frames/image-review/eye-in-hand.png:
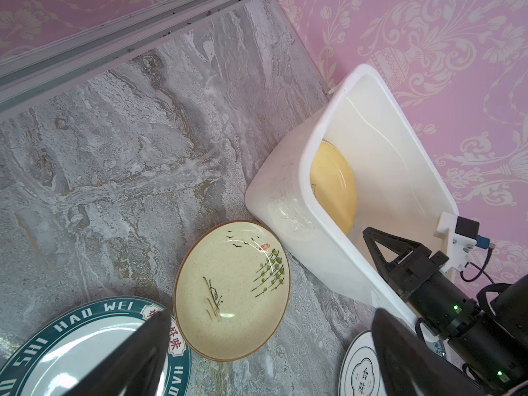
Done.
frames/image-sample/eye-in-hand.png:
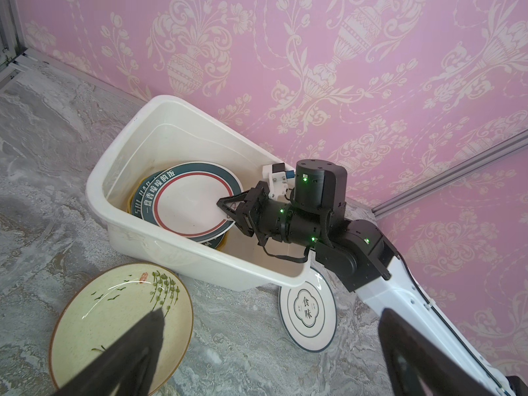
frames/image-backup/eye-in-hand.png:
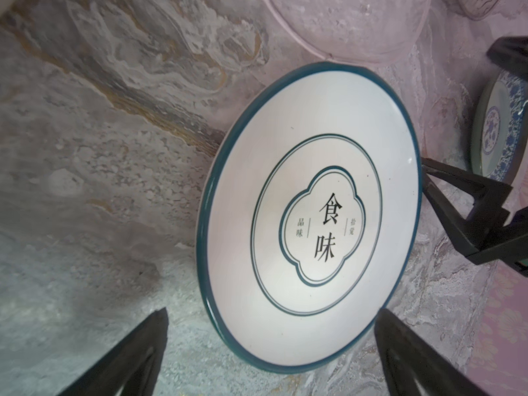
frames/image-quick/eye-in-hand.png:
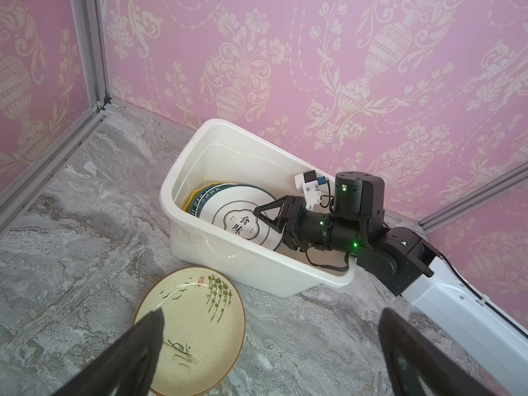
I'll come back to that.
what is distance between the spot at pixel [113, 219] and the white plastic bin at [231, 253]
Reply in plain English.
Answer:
The real-world distance between the spot at pixel [113, 219] and the white plastic bin at [231, 253] is approximately 25.2 centimeters.
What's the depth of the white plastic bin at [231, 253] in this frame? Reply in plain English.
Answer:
From the lens, the white plastic bin at [231, 253] is about 36.1 centimeters away.
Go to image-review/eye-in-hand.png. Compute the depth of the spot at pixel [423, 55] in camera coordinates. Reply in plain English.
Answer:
The spot at pixel [423, 55] lies at roughly 39.6 centimeters from the camera.
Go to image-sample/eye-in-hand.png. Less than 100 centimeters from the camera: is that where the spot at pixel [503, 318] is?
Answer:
Yep.
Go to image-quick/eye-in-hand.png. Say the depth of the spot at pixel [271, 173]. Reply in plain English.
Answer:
The spot at pixel [271, 173] appears at a camera distance of 50.3 centimeters.
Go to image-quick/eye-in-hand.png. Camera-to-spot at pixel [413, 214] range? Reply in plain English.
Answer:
Measured from the camera, the spot at pixel [413, 214] is 88.3 centimeters away.
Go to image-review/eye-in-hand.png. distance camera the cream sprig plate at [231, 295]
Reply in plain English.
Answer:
The cream sprig plate at [231, 295] has a depth from the camera of 33.9 centimeters.
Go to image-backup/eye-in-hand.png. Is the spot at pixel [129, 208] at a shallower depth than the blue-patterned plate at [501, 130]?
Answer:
Yep.
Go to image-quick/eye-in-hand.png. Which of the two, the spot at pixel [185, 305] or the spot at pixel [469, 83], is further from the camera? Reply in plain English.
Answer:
In terms of distance to the camera, between the spot at pixel [185, 305] and the spot at pixel [469, 83] the larger belongs to the spot at pixel [469, 83].
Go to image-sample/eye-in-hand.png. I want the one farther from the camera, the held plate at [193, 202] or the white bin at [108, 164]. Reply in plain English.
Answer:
Comparing how far the held plate at [193, 202] and the white bin at [108, 164] are from the camera, the farther is the held plate.
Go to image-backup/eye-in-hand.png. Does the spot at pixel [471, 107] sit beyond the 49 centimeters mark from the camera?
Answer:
Nope.
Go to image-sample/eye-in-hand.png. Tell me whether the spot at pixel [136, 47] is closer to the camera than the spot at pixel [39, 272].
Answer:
Nope.
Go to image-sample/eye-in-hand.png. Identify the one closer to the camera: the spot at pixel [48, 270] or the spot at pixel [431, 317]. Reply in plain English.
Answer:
Measured from the camera, the closer of the spot at pixel [48, 270] and the spot at pixel [431, 317] is the spot at pixel [431, 317].
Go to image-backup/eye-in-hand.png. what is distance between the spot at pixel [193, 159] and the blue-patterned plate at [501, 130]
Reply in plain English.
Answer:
The blue-patterned plate at [501, 130] lies at a distance from the spot at pixel [193, 159] of about 39.3 centimeters.
